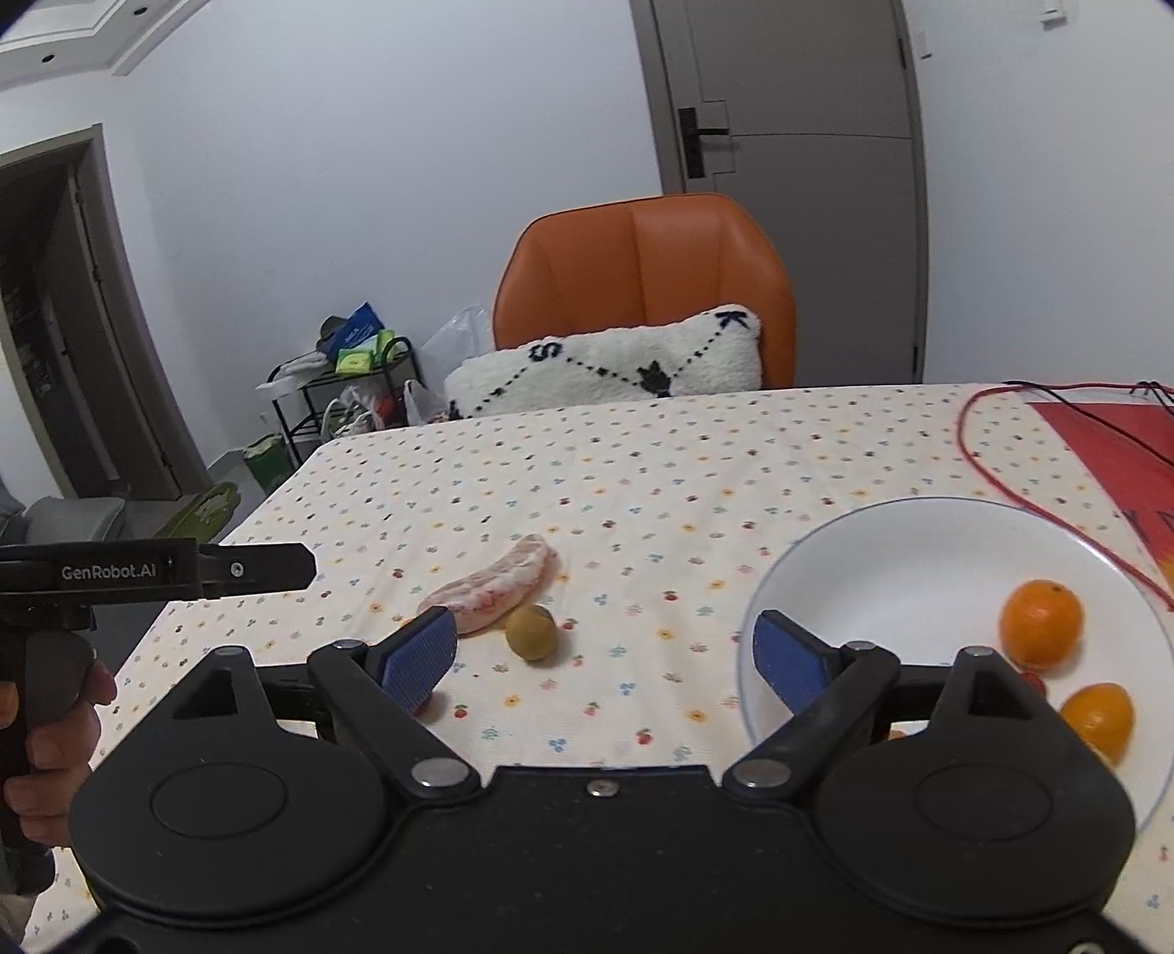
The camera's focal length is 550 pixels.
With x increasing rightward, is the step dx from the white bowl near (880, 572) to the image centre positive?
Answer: No.
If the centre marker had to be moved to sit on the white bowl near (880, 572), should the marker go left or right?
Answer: Right.
